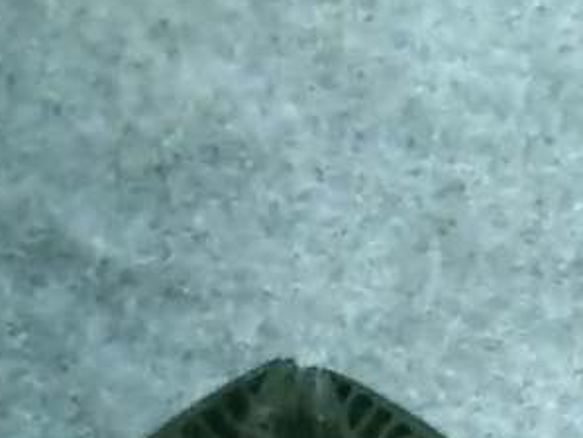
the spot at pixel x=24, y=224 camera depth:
13.3 centimeters
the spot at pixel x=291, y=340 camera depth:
13.4 centimeters
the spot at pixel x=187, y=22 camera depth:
13.5 centimeters
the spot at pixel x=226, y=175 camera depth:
13.5 centimeters
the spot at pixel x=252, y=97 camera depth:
13.5 centimeters
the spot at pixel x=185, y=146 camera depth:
13.5 centimeters
